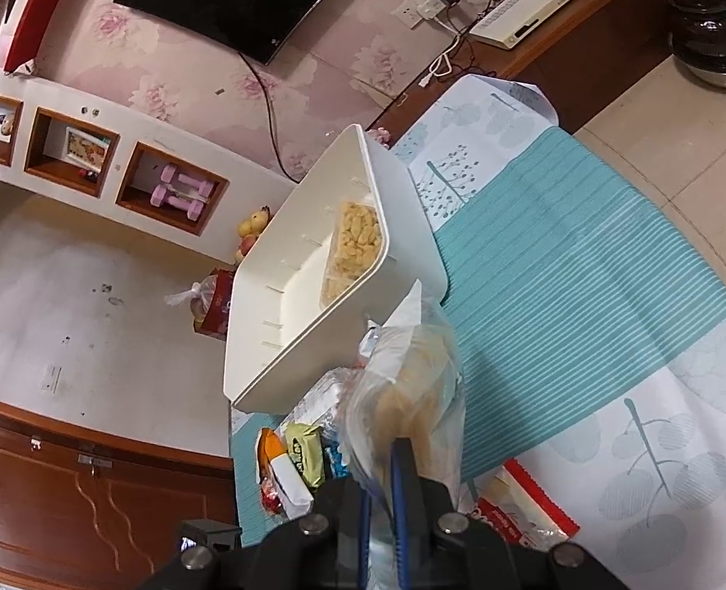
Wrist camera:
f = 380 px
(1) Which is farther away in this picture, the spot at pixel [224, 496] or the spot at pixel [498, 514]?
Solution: Looking at the spot at pixel [224, 496] and the spot at pixel [498, 514], the one further back is the spot at pixel [224, 496].
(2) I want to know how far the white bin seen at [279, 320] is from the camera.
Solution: Relative to the camera, the white bin seen at [279, 320] sits at a depth of 0.585 meters.
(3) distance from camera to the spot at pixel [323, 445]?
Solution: From the viewpoint of this photo, the spot at pixel [323, 445] is 0.338 meters away.
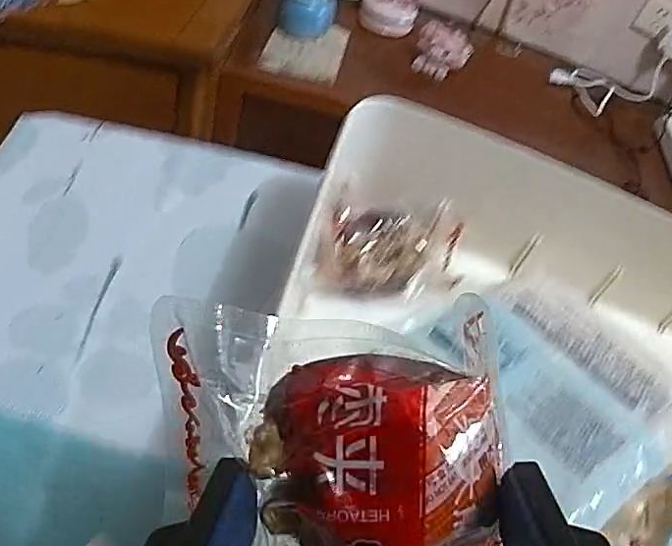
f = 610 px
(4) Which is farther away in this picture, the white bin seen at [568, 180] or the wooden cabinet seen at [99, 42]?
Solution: Looking at the white bin seen at [568, 180] and the wooden cabinet seen at [99, 42], the one further back is the wooden cabinet.
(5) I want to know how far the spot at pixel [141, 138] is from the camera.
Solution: Relative to the camera, the spot at pixel [141, 138] sits at a depth of 0.376 meters.
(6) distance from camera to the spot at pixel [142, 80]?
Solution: From the viewpoint of this photo, the spot at pixel [142, 80] is 0.793 meters away.
